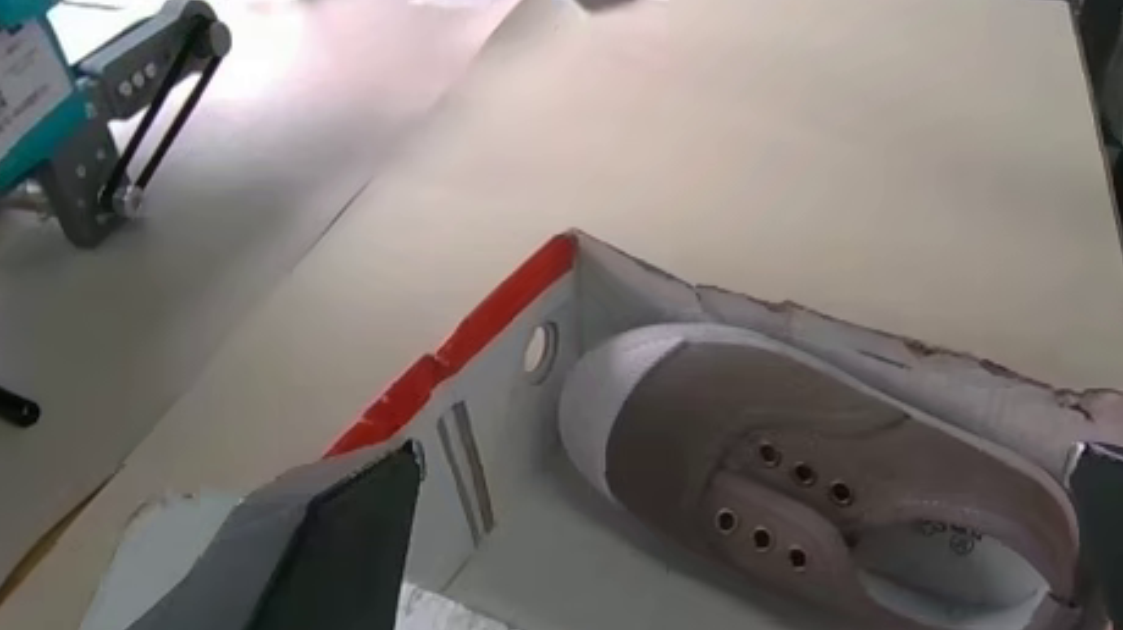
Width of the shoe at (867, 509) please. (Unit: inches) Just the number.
2.5
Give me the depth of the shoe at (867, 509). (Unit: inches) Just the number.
11.0
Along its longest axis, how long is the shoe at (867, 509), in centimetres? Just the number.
16.4
